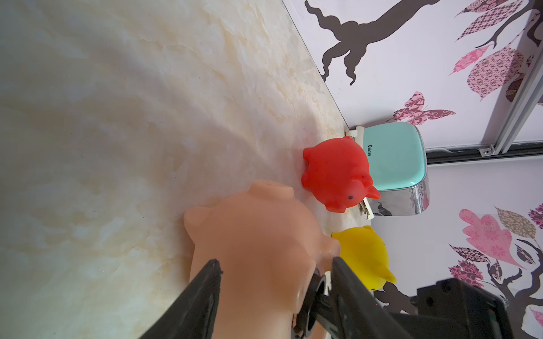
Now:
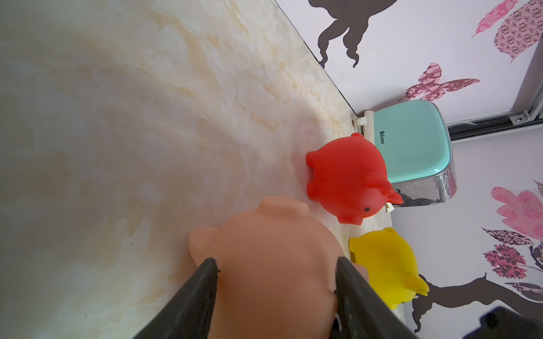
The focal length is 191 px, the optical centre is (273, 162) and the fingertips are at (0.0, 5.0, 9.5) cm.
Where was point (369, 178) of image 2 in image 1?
[353, 171]
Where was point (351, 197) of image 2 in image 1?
[338, 187]
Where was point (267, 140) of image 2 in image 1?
[274, 129]
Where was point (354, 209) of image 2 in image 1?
[339, 197]
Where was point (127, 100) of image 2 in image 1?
[182, 72]
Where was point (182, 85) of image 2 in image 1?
[218, 70]
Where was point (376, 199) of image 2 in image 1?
[358, 189]
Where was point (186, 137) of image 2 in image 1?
[217, 109]
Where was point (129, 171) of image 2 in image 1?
[178, 124]
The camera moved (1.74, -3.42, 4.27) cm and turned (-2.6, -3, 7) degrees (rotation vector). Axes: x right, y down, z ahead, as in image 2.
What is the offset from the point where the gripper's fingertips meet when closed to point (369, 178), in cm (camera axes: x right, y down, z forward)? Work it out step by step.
Match in image 1: (353, 171)
Lens distortion: small
Without the rotation = (353, 171) rotated by (2.6, 3, -7) degrees = (365, 152)
Parallax in y = 152 - 178 = -26 px
Pixels from centre = 152 - 162 = -10 px
Depth = (focal length * move down - pixels from centre * move ahead) / parallax = (191 * (-3.42) - (-10) * 4.27) / (-26) = (-653.22 - (-42.7)) / (-26) = -610.52 / (-26) = 23.5 cm
Right of the camera = (x - centre x) * depth / focal length = (369 - 273) * 23.5 / 191 = 11.8 cm
Down from the camera = (y - centre y) * depth / focal length = (178 - 162) * 23.5 / 191 = 2.0 cm
Offset = (right, down, depth) - fingertips = (11.8, 2.0, 23.5) - (0.0, 5.0, 9.5) = (11.8, -3.0, 14.0) cm
If I closed now, would that point be between the fingertips? no
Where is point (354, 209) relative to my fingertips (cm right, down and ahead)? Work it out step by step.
Match in image 1: (339, 197)
Lens distortion: small
Without the rotation = (339, 197) rotated by (2.6, 3, -7) degrees = (353, 180)
Parallax in y = 180 - 209 = -29 px
Pixels from centre = 180 - 162 = 18 px
Depth = (focal length * move down - pixels from centre * move ahead) / parallax = (191 * (-3.42) - 18 * 4.27) / (-29) = (-653.22 - 76.86) / (-29) = -730.08 / (-29) = 25.2 cm
Right of the camera: about 10.6 cm
Down from the camera: about 5.8 cm
Offset = (right, down, depth) - fingertips = (10.6, 5.8, 25.2) - (0.0, 5.0, 9.5) = (10.6, 0.8, 15.7) cm
If I closed now, would that point be between the fingertips? no
